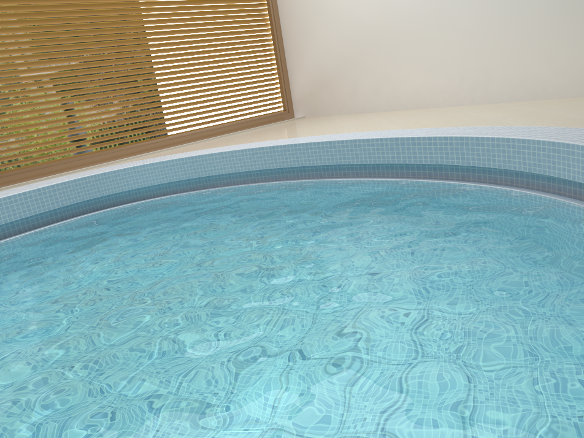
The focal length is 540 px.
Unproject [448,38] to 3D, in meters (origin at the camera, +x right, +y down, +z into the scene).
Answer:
(1.75, -2.02, 6.09)

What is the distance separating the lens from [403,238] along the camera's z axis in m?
2.82

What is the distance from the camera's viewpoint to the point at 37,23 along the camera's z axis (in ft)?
19.2

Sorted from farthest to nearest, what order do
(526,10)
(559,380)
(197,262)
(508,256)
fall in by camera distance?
(526,10) → (197,262) → (508,256) → (559,380)

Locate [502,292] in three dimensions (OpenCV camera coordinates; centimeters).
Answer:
(79, 28, 205)

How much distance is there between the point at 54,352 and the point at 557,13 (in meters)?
5.29

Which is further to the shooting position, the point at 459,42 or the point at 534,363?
the point at 459,42

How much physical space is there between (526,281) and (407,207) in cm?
136

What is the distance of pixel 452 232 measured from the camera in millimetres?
2798

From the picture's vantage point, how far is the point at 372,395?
1.55 meters

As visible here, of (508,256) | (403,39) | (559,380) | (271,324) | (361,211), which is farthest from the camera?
(403,39)

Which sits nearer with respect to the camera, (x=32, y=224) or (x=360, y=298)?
(x=360, y=298)

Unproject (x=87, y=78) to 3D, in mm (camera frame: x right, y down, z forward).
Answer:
(-2341, -1604, 6253)

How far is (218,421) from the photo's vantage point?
1.54 m

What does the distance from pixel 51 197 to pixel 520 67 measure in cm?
470

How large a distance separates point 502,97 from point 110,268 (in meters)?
4.57

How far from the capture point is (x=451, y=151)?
148 inches

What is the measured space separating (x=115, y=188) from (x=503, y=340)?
3.88 meters

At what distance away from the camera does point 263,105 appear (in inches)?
316

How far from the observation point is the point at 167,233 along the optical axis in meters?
3.70

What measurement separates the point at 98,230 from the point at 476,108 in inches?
156

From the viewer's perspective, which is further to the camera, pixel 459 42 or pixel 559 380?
pixel 459 42

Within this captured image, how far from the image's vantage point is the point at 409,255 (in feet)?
8.46
